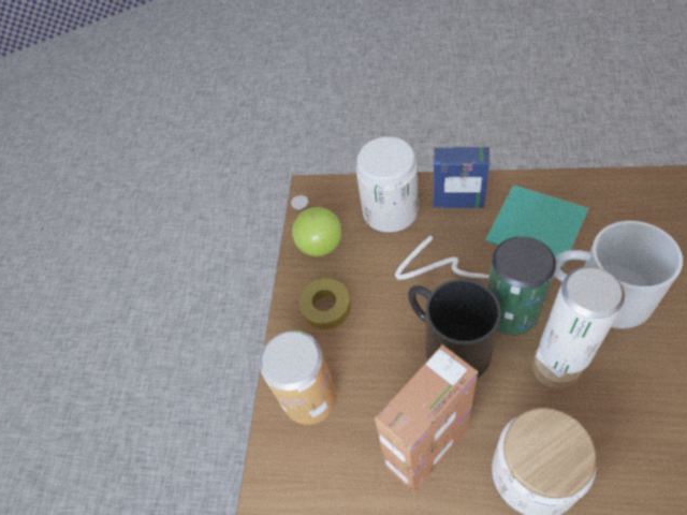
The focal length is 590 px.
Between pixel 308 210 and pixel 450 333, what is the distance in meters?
0.245

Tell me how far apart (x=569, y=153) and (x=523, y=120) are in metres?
0.210

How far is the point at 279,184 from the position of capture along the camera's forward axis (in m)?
2.059

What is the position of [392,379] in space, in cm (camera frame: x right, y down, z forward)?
(5.8, 14.6, 70.7)

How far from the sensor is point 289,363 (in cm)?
60.1

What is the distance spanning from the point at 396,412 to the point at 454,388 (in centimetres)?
5.4

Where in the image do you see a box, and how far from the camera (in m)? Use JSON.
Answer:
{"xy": [426, 417], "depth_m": 0.500}

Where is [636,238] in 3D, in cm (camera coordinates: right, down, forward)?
(34.1, -2.2, 69.8)

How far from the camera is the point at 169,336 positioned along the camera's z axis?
1.777 metres

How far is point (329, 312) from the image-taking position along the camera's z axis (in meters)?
0.745

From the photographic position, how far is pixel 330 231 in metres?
0.774

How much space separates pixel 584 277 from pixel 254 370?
1274mm

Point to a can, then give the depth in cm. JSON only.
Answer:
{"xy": [521, 281], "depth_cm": 62.1}

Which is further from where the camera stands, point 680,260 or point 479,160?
point 479,160

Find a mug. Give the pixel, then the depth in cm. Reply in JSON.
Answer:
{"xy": [459, 320], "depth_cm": 72.3}

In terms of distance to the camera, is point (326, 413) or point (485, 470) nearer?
point (485, 470)

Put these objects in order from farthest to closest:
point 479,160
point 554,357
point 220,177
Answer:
1. point 220,177
2. point 479,160
3. point 554,357

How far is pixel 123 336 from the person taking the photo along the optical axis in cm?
179.6

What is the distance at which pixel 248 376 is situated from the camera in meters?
1.674

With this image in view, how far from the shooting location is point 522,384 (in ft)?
2.248
